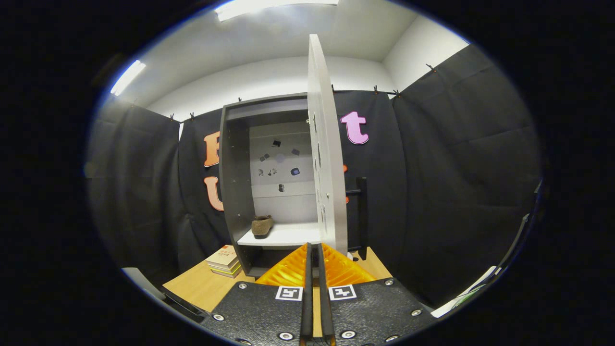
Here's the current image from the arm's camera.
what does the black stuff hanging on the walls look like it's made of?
fabric, probably cloth sheets

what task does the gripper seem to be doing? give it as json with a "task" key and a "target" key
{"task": "opening or closing a cabinet door, or handling the item inside", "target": "cabinet with a brown shoe-like item"}

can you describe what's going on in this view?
a gripper with orange fingers and square black and white markers points at a grey and white cabinet with its door open and a brown shoe-like item on a shelf inside. black cloth hangs on the walls around it, with some big colourful letters stuck on. there's a stack of books on the wooden surface to the left.

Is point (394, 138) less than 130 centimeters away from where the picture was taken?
yes

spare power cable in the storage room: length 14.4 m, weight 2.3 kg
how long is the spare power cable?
the spare power cable is 14.4 m long.

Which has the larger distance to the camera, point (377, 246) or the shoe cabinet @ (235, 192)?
point (377, 246)

